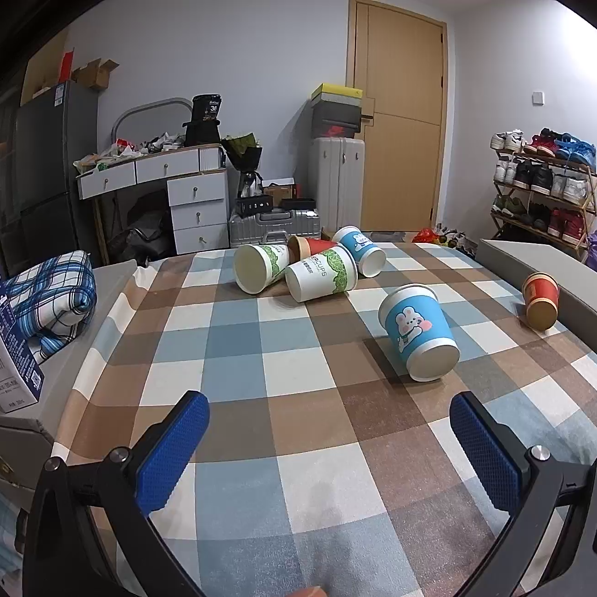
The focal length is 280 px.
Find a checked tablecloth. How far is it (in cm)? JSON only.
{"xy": [284, 368], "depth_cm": 27.4}
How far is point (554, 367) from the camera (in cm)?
27.5
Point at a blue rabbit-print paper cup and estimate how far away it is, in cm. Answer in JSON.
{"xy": [419, 331], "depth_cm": 24.8}
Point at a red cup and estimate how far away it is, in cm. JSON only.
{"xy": [541, 301], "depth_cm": 32.9}
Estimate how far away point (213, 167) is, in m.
1.349
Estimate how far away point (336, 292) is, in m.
0.415
